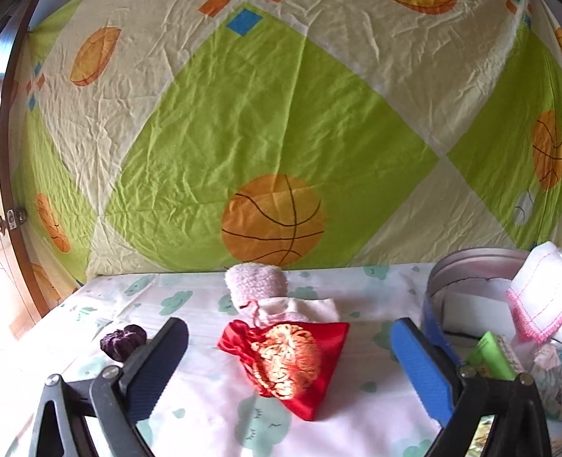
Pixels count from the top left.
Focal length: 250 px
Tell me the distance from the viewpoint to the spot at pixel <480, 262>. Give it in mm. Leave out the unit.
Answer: 243
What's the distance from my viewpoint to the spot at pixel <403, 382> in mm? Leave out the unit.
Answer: 161
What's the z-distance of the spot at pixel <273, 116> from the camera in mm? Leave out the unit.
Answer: 282
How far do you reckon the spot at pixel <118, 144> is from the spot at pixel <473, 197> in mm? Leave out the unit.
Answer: 577
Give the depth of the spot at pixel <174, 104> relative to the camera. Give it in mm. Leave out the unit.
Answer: 287
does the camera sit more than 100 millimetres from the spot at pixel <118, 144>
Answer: yes
